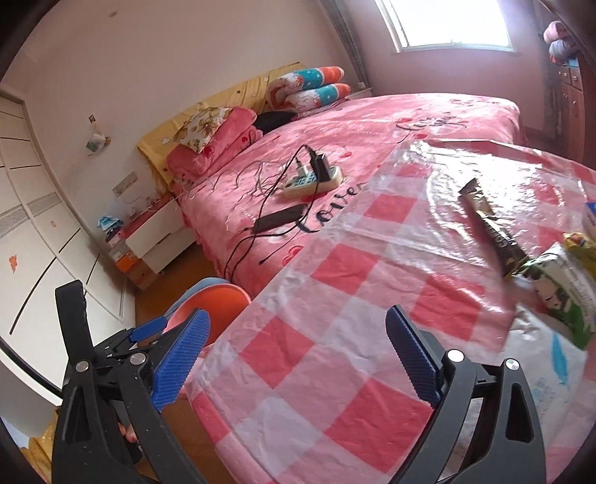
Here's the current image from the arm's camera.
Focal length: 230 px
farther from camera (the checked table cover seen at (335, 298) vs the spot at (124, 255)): The spot at (124, 255).
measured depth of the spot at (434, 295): 0.17 m.
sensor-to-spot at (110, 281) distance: 1.39 m.
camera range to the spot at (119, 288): 1.46 m.
